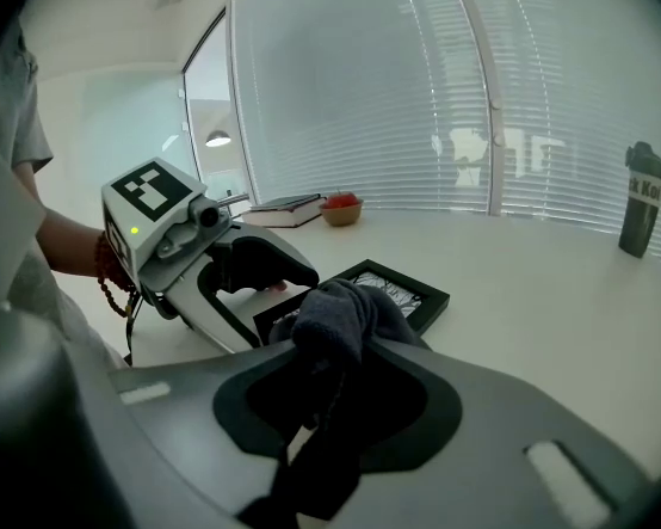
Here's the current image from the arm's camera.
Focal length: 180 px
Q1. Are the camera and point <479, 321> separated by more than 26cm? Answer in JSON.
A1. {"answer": false}

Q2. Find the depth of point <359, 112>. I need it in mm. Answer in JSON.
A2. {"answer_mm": 471}

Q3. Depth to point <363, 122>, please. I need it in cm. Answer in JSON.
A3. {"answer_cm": 48.2}

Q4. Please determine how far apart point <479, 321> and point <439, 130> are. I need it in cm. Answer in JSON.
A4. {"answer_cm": 52.7}

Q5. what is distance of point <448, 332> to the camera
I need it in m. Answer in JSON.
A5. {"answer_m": 0.128}

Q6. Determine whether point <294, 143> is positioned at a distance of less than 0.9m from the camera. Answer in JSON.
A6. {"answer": true}

